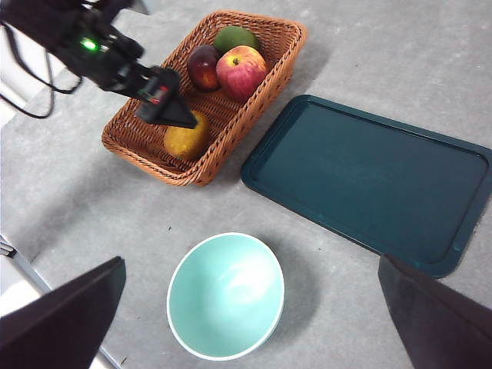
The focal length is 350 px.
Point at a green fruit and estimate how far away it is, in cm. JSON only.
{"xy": [236, 37], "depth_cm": 51.1}
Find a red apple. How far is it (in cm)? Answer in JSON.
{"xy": [240, 71], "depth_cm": 46.1}
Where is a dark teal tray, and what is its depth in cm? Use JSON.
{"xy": [377, 181], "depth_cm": 40.2}
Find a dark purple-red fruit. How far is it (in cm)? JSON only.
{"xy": [204, 67], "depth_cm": 50.7}
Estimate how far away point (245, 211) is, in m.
0.438
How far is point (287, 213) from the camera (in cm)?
41.9
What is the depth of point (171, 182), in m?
0.416
